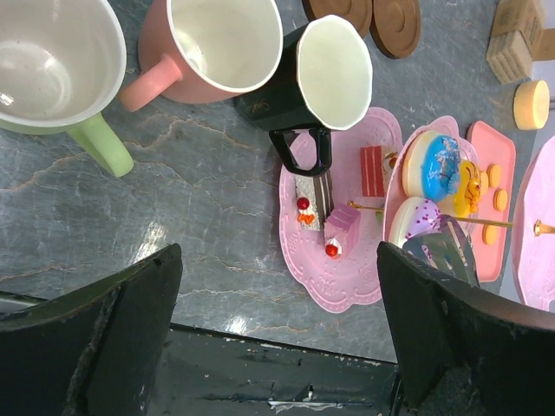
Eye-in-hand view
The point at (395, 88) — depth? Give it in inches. 19.1 inches
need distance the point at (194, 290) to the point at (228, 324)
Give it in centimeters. 5.6 centimeters
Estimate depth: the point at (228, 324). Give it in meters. 0.347 meters
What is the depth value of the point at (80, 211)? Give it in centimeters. 25.8 centimeters
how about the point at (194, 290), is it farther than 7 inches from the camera yes
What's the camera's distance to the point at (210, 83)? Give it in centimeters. 20.7 centimeters
